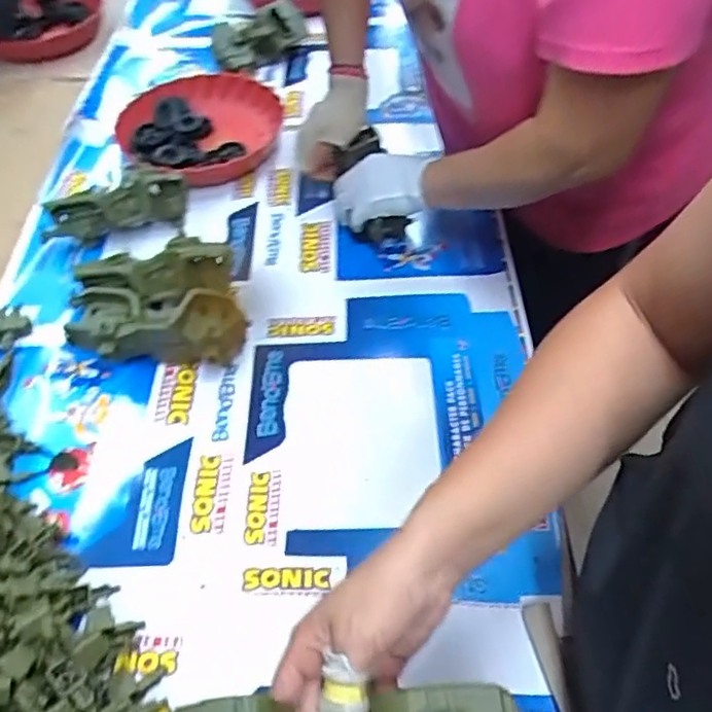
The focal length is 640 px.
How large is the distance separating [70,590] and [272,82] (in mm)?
796

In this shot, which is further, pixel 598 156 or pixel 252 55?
pixel 252 55

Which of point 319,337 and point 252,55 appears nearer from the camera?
point 319,337

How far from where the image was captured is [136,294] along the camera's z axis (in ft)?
2.260

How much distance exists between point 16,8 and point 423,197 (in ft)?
2.890

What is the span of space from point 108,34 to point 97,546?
84.0 centimetres

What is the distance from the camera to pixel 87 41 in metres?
1.017

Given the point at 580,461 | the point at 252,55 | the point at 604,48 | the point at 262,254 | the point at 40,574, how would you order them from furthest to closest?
the point at 252,55
the point at 262,254
the point at 40,574
the point at 604,48
the point at 580,461

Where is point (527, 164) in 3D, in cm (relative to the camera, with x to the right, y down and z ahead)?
(14.9, -16.7, 55.8)

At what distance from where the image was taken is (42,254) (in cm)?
78.4

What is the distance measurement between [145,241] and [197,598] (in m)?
0.452

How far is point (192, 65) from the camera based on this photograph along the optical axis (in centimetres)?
108.6

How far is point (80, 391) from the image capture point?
2.225 feet

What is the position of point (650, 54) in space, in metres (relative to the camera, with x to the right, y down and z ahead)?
(0.206, -0.211, 0.448)

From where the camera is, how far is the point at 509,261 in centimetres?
76.9

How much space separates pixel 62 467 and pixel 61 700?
0.759ft

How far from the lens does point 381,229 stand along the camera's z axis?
774 millimetres

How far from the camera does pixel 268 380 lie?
68.5 centimetres

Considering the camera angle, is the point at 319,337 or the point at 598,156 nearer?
the point at 598,156

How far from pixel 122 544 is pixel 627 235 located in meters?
0.624

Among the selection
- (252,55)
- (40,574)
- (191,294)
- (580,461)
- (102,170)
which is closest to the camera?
(580,461)

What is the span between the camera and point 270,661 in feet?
1.697

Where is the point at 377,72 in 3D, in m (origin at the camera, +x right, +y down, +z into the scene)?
(0.035, -0.466, 1.053)
